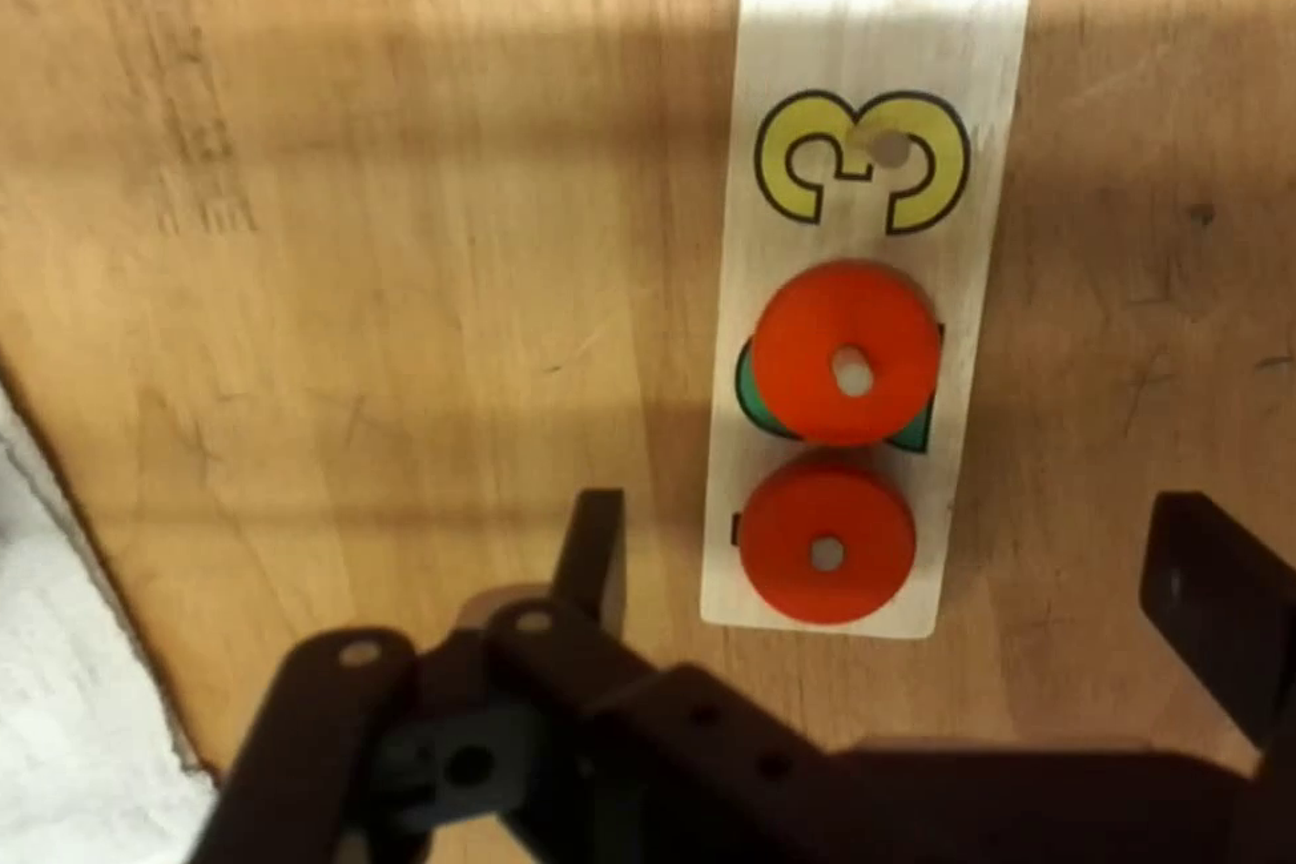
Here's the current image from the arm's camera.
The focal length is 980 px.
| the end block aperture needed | 3.7 cm |
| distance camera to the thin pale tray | 19.4 cm |
